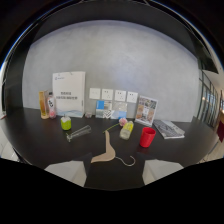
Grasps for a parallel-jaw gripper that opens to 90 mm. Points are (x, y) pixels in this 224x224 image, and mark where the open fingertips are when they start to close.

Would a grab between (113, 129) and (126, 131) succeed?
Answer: No

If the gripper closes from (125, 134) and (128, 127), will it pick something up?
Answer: No

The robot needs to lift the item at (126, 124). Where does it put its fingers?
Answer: [[120, 128], [133, 132]]

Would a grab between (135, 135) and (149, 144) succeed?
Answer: No

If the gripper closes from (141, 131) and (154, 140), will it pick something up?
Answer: Yes

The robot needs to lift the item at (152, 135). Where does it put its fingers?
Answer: [[139, 133], [155, 138]]

